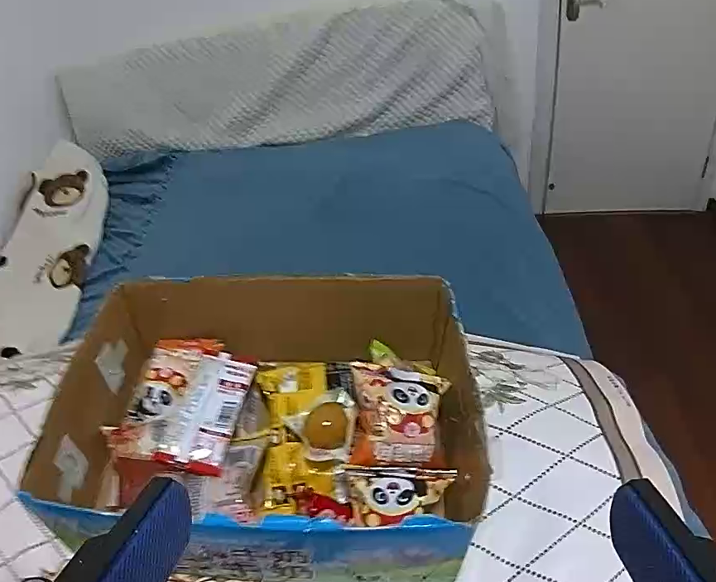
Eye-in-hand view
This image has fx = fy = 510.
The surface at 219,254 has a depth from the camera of 1.193 meters.
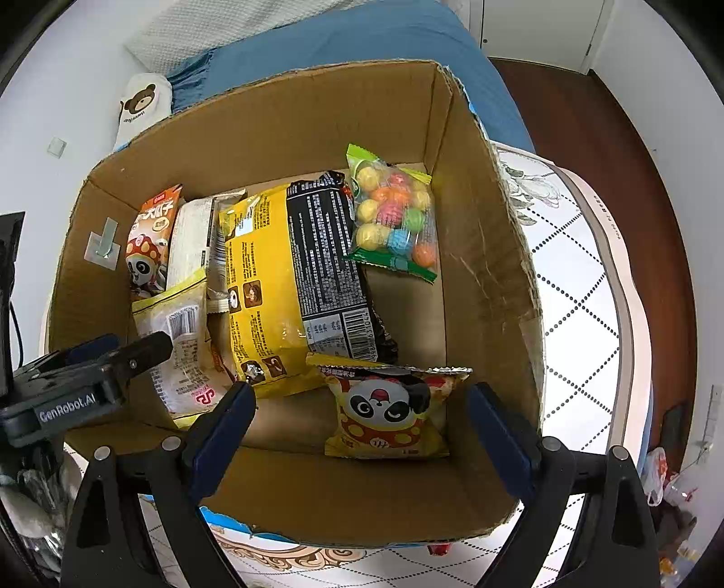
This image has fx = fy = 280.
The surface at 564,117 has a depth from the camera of 0.873 meters.
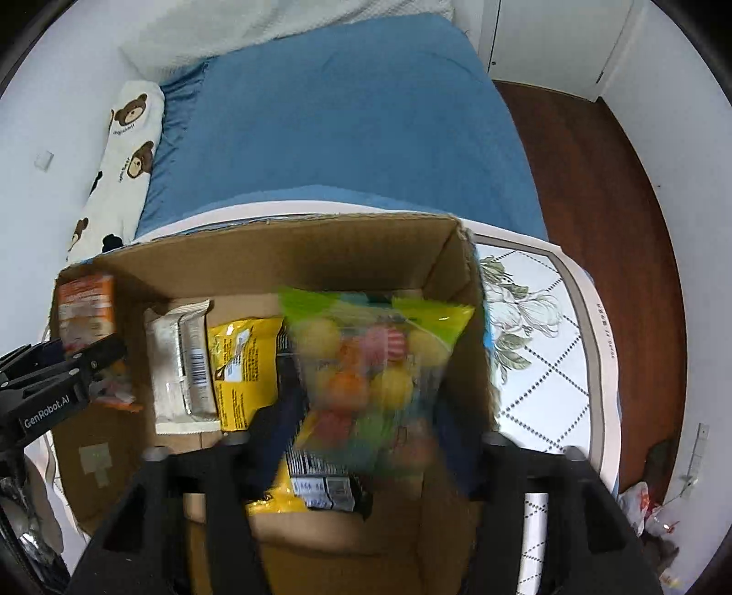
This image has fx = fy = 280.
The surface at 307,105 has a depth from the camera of 0.578 meters.
